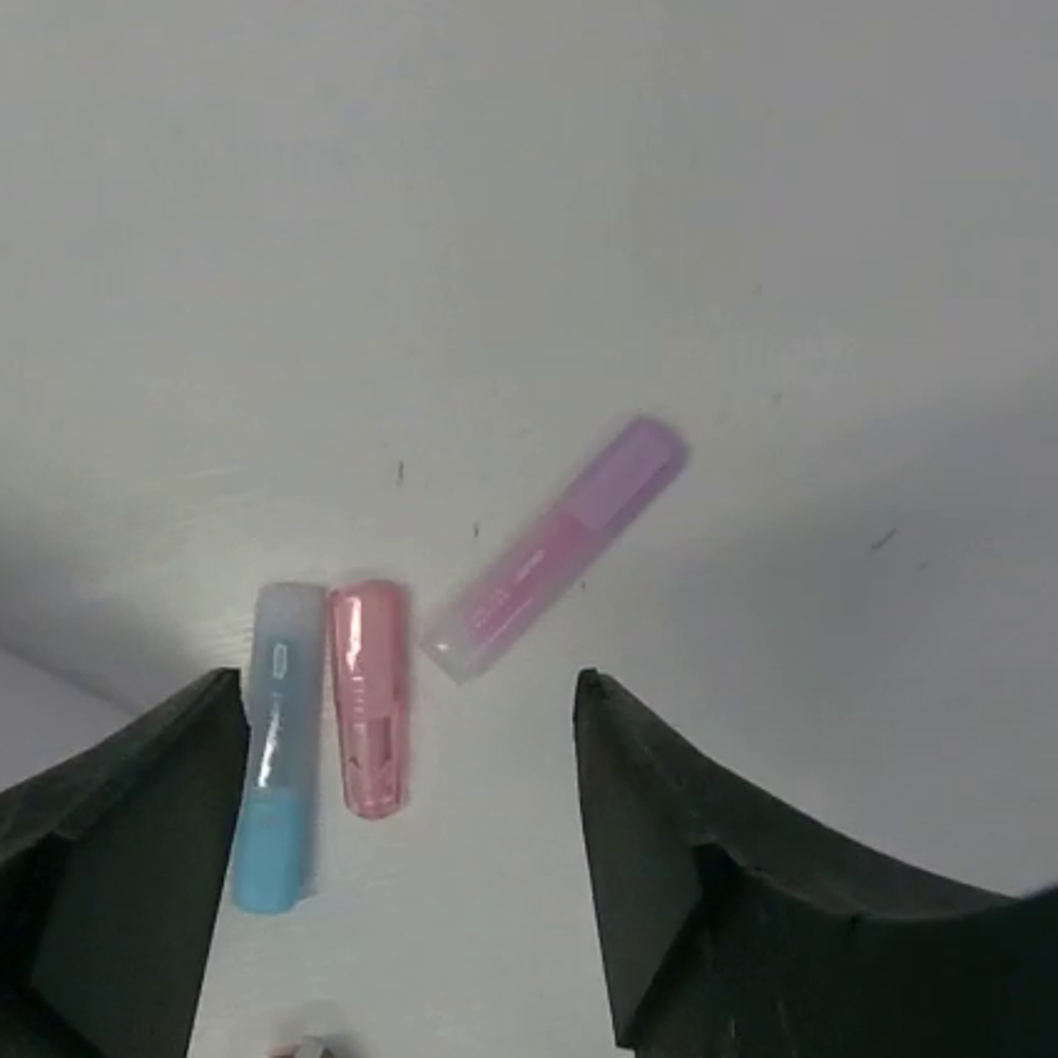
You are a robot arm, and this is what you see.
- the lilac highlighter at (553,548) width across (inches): 1.0
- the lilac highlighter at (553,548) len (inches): 4.8
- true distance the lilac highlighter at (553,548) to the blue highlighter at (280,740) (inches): 4.8
